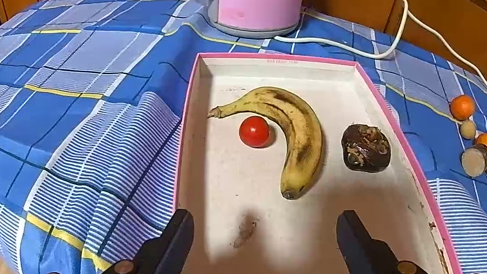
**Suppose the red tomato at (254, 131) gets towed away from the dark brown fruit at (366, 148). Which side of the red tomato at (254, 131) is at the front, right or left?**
left

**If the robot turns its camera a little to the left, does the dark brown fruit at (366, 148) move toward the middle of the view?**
no

